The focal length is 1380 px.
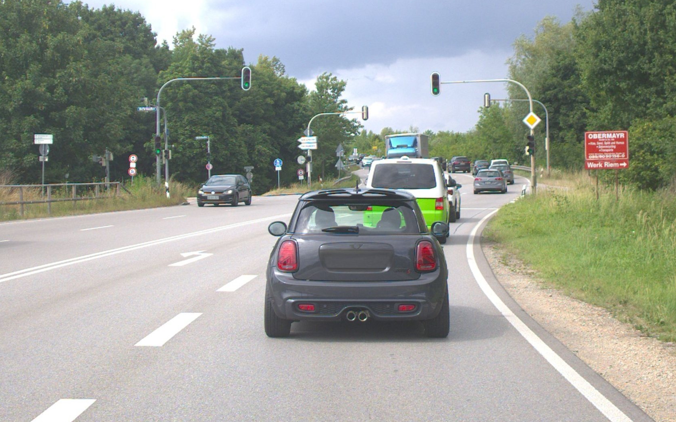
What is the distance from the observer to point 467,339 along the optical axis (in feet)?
43.3

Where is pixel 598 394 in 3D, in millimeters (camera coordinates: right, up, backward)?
(1840, -1294, -9828)

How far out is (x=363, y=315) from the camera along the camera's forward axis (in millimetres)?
13095

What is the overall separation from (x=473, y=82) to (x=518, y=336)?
160ft

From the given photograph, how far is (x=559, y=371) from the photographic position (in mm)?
11023

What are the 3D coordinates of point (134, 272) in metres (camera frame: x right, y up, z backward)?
(-3.19, -0.96, -21.61)

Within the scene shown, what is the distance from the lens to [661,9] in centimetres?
5544

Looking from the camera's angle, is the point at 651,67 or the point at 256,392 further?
the point at 651,67

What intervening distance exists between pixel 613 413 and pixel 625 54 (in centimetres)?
4889

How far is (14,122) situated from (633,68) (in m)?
27.8

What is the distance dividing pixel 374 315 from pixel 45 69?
53.2m

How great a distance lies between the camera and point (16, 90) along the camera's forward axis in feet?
207

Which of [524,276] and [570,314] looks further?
[524,276]

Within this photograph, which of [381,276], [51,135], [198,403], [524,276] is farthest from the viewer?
[51,135]

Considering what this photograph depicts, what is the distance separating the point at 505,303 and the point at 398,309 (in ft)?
16.4

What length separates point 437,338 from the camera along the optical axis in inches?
501

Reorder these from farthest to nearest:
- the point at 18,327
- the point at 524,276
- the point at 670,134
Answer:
the point at 670,134 > the point at 524,276 > the point at 18,327

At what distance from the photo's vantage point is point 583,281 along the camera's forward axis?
19707 mm

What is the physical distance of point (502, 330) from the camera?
548 inches

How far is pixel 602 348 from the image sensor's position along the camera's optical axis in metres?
12.7

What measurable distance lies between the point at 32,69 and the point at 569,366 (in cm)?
5655

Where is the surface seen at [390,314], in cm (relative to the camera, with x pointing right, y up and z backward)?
(46, -91, -1218)

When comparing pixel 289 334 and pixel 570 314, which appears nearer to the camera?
pixel 289 334
